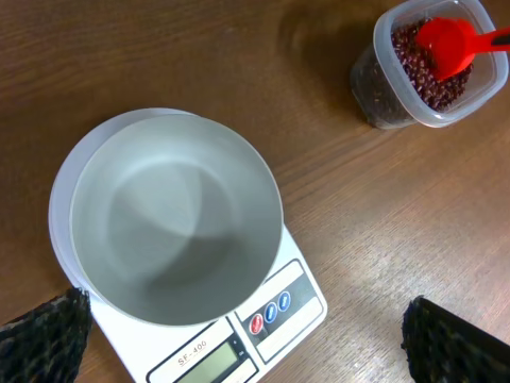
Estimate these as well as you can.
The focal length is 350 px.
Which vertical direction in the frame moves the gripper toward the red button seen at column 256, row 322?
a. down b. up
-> a
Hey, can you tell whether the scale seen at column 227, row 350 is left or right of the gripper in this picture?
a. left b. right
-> a
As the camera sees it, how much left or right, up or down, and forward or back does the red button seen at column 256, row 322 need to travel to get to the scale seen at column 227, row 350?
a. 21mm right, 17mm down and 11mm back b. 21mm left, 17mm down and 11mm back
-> b
